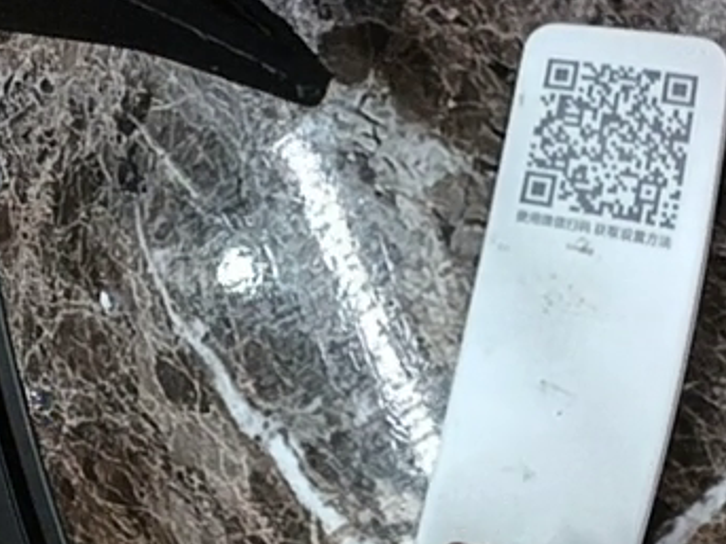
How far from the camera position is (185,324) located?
167 mm

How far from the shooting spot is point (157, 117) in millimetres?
180

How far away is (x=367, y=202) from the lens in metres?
0.149

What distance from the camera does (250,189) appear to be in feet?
0.536

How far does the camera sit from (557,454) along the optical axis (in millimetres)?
105

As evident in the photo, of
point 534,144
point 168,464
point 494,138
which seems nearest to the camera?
point 534,144

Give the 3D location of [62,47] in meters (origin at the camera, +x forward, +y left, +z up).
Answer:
(0.204, 0.094, 0.068)

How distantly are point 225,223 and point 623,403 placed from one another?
100 millimetres

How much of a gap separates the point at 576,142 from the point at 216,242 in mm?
89

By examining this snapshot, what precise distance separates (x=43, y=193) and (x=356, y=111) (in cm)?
10.3

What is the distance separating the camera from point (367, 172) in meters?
0.150

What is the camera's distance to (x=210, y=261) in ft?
0.544

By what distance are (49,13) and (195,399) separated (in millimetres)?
93

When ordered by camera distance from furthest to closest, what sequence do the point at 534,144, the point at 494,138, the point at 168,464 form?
1. the point at 168,464
2. the point at 494,138
3. the point at 534,144

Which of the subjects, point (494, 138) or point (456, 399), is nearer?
point (456, 399)

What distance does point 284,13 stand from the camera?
0.166 m

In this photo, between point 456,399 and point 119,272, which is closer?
point 456,399

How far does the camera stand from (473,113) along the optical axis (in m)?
0.142

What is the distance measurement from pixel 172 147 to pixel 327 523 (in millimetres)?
98

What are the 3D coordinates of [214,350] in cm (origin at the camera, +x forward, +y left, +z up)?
(16.2, 3.4, -1.8)

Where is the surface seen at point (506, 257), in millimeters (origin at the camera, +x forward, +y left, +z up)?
(113, -23, 2)

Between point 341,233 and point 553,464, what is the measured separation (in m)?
0.068
